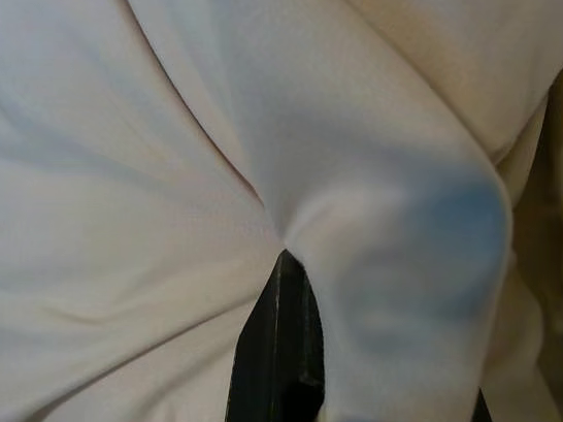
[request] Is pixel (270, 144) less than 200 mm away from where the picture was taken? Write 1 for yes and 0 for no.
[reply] 1
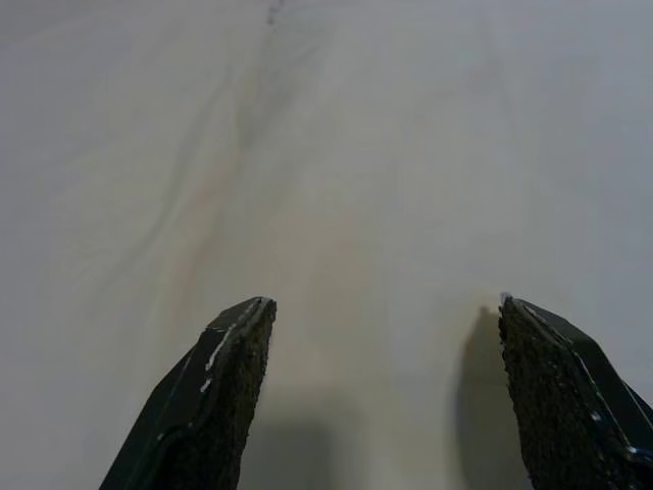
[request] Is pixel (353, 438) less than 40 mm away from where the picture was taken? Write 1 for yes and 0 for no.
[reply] 0
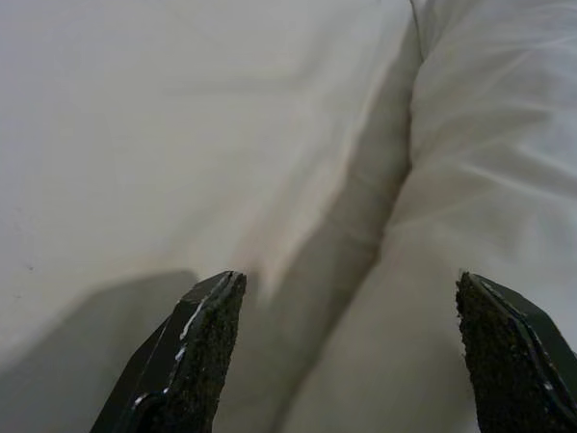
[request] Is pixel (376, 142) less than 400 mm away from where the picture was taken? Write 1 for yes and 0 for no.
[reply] 1
